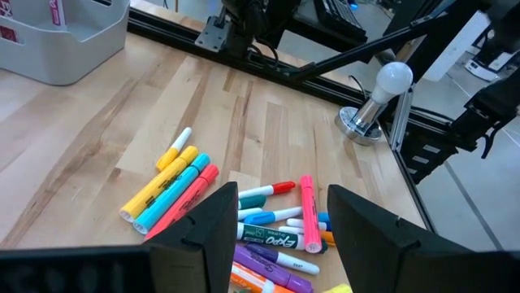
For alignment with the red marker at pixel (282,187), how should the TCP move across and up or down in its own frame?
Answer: 1.6 cm to the right, 11.3 cm down
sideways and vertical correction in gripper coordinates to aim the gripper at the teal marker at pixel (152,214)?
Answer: 11.9 cm to the left, 9.3 cm down
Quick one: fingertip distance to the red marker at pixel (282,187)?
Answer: 24.4 cm
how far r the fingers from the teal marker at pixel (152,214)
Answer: 19.4 cm
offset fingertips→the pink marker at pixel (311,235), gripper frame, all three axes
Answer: 4.3 cm to the right, 13.2 cm down, 14.2 cm forward
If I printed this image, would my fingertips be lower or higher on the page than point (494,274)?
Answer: higher
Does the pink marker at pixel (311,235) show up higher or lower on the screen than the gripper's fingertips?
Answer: lower
